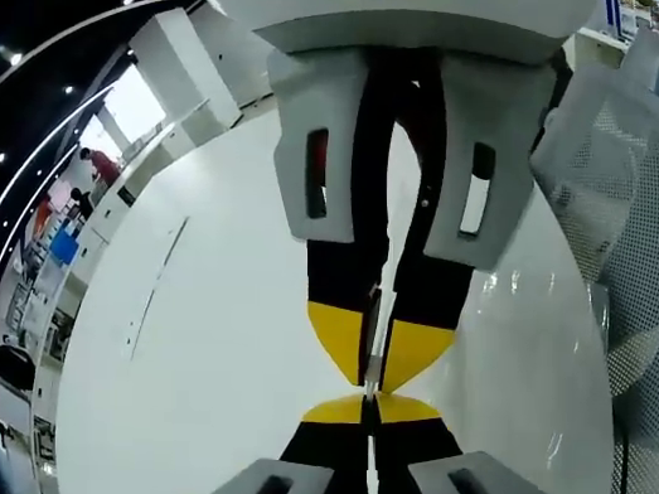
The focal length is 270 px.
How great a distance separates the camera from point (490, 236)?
6.6 centimetres

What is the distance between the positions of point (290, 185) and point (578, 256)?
250 millimetres

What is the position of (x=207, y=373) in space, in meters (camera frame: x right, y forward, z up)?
(-0.137, 0.243, -0.132)

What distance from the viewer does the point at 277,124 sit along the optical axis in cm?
62.3

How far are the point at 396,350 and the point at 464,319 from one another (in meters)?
0.120

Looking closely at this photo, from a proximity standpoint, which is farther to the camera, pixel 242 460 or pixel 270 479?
pixel 242 460

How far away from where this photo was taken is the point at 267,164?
18.81 inches

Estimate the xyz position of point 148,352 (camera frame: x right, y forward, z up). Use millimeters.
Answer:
(-275, 304, -145)

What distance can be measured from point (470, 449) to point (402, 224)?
214mm

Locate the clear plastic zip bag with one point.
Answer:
(368, 372)

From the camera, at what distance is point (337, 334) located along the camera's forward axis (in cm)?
10.1

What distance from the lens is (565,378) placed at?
116 millimetres

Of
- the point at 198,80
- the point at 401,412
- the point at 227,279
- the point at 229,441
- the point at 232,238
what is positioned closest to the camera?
the point at 401,412

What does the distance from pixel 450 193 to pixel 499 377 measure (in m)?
0.158

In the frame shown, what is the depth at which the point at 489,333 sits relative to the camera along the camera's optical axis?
0.166 metres

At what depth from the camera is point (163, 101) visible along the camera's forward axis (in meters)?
3.194

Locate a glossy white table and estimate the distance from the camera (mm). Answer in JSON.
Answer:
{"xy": [206, 382], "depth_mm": 236}

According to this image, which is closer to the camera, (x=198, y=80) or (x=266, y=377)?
(x=266, y=377)

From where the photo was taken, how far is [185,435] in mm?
203
